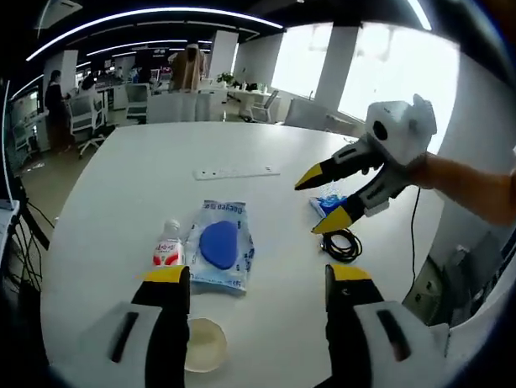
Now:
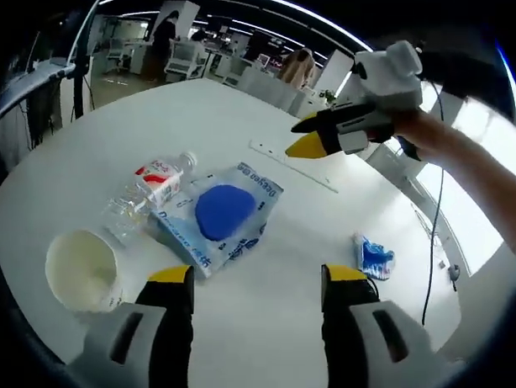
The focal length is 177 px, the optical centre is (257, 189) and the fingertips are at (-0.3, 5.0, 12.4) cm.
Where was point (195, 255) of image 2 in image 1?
[228, 284]
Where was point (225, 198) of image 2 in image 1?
[215, 235]
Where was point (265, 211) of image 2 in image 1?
[245, 226]
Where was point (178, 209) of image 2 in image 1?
[195, 265]
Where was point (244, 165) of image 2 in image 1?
[208, 202]
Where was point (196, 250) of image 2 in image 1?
[226, 281]
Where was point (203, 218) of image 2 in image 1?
[213, 258]
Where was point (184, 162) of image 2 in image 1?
[172, 231]
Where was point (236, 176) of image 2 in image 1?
[209, 214]
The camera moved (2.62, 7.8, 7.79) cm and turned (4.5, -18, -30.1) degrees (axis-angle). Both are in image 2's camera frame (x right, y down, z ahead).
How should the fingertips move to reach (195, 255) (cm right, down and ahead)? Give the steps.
In image 1: (228, 284)
Lens distortion: too large to triangulate
Depth ≈ 18.6 cm
Right of the camera ≈ -7.2 cm
Down from the camera ≈ 7.6 cm
From the fingertips = (right, down, depth) − fingertips = (-7.2, 7.6, 18.6) − (-0.3, 5.0, 12.4) = (-6.9, 2.6, 6.2) cm
Is that point where the fingertips would close? no
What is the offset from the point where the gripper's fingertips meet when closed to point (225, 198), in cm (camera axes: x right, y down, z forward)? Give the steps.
In image 1: (215, 235)
Lens distortion: small
Without the rotation = (215, 235) rotated by (-4.5, 18, 30.1) degrees = (248, 235)
Disparity in y = 235 − 198 = 37 px
Pixels from centre = 235 − 189 = 46 px
Depth = (focal length × move down − pixels from centre × move ahead) / disparity = (177 × 7.8 − 46 × 7.79) / 37 = (1380.6 − 358.34) / 37 = 1022.26 / 37 = 27.6 cm
Right of the camera = (x − centre x) × depth / focal length = (225 − 257) × 27.6 / 177 = -5.0 cm
Down from the camera = (y − centre y) × depth / focal length = (198 − 189) × 27.6 / 177 = 1.4 cm
From the fingertips = (right, down, depth) − fingertips = (-5.0, 1.4, 27.6) − (-0.3, 5.0, 12.4) = (-4.7, -3.6, 15.2) cm
Is that point where the fingertips would close? no
